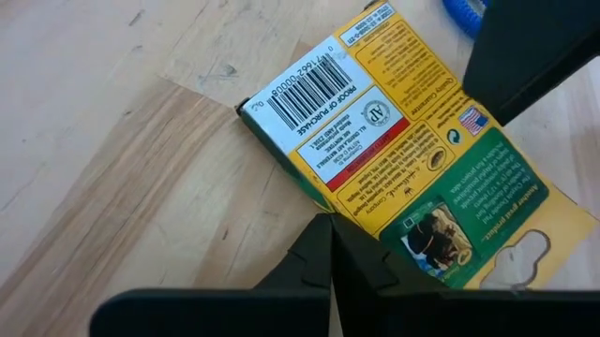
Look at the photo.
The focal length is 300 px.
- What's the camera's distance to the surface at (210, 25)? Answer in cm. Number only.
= 12.5
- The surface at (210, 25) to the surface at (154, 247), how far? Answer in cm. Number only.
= 9.0
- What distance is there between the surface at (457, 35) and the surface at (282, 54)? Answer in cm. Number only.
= 11.9
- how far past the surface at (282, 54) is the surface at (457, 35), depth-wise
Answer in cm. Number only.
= 5.1
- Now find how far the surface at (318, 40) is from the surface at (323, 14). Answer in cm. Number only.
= 1.8
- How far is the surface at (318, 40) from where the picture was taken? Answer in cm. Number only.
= 14.3
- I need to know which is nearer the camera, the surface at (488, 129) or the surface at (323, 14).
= surface at (488, 129)
